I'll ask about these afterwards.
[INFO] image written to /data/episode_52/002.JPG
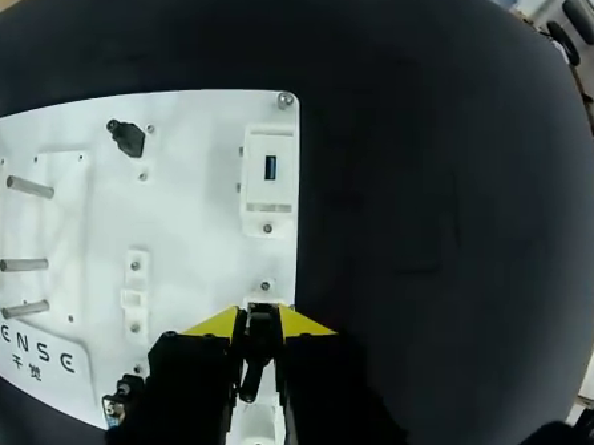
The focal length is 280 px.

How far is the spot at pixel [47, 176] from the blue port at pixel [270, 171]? 16.3 cm
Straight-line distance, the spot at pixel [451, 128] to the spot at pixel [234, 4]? 20.1 cm
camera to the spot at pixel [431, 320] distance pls 17.4 cm
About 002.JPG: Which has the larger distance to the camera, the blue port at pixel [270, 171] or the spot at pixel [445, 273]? the spot at pixel [445, 273]
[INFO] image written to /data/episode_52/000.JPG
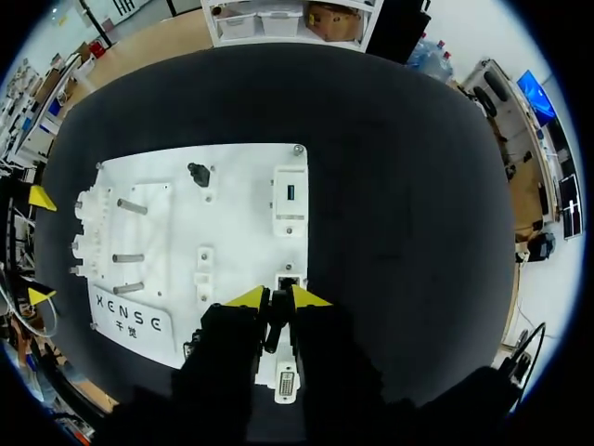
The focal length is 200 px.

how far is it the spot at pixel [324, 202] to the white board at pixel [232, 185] 8.9 cm
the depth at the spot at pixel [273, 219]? 15.6 cm
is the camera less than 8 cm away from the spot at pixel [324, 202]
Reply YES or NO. NO
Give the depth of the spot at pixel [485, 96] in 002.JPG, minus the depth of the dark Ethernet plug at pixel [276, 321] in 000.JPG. 10.9 cm
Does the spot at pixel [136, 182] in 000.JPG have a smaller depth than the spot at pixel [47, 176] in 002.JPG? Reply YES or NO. NO
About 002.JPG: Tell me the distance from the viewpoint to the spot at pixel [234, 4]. 17.5 cm
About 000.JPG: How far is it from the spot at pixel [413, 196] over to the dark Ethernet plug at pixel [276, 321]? 20.0 cm
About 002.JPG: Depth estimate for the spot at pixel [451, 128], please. 18.8 cm
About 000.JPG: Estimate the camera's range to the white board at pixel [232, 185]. 18.0 cm
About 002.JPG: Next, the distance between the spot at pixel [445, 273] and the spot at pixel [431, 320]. 3.5 cm
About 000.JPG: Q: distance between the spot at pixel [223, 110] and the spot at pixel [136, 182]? 13.5 cm
